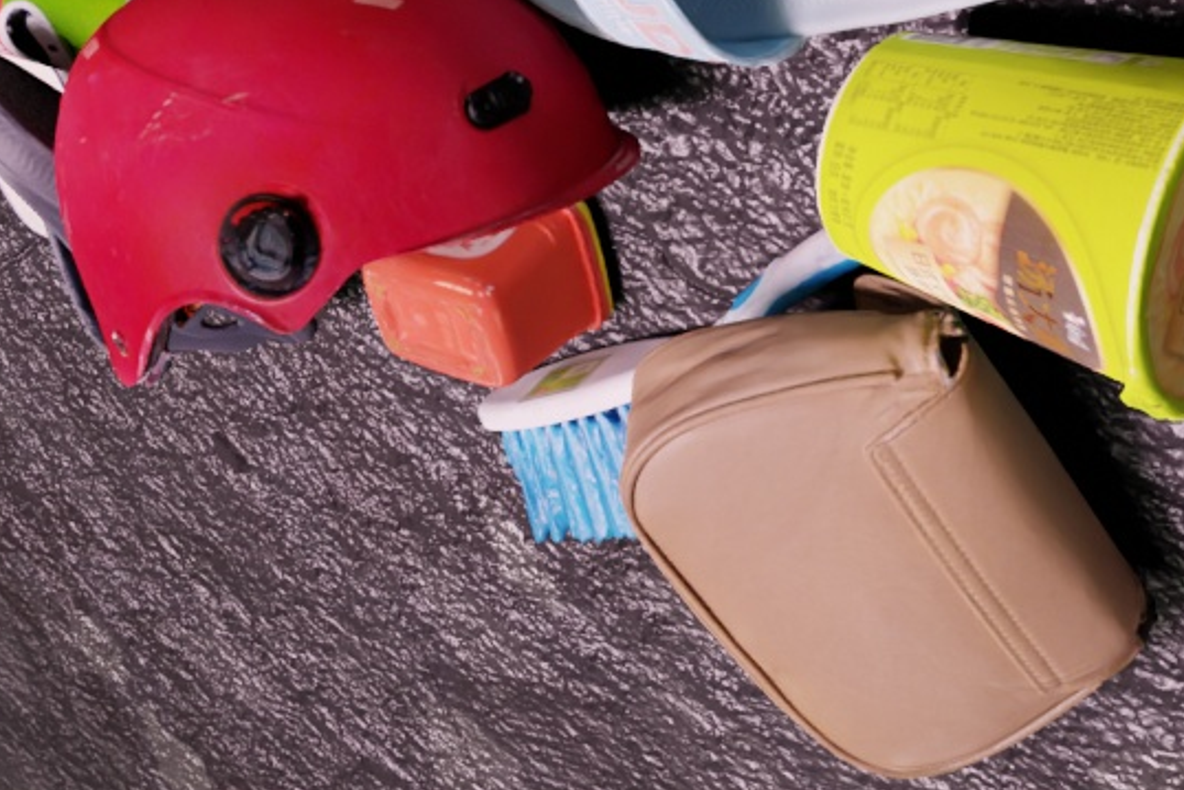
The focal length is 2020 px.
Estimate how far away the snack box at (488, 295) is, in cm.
90.0
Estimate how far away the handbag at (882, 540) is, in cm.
76.4
